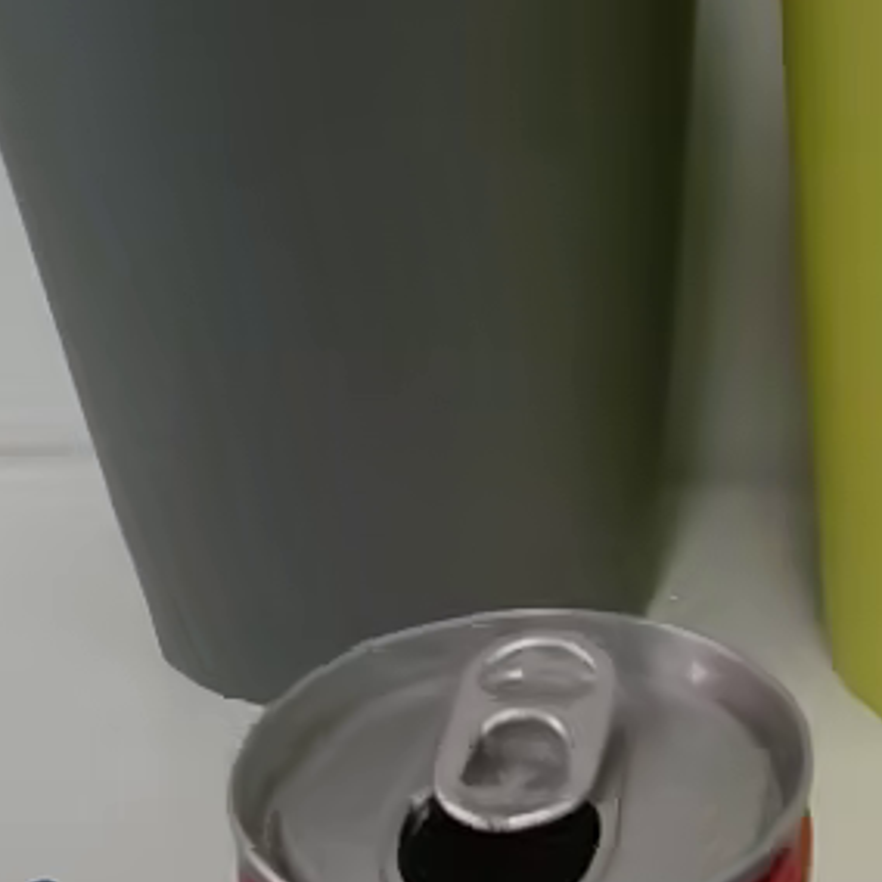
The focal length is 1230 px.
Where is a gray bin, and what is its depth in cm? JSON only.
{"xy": [336, 97], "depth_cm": 24.5}
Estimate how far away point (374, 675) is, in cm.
12.3
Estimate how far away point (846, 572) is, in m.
0.302
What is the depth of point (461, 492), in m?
0.295
